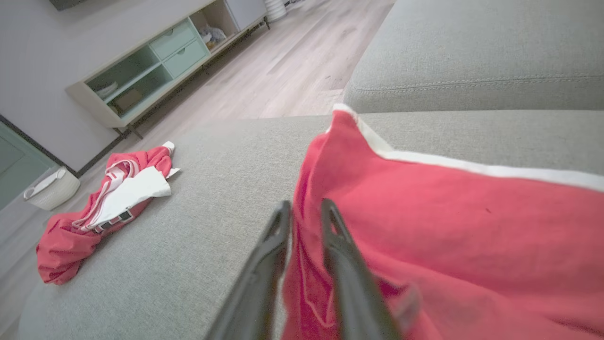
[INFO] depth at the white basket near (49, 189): 58.5 inches.
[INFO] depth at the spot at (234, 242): 9.3 inches.
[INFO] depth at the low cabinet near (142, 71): 74.8 inches.
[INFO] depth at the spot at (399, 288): 5.1 inches.
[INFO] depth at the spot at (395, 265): 5.4 inches.
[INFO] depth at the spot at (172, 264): 9.9 inches.
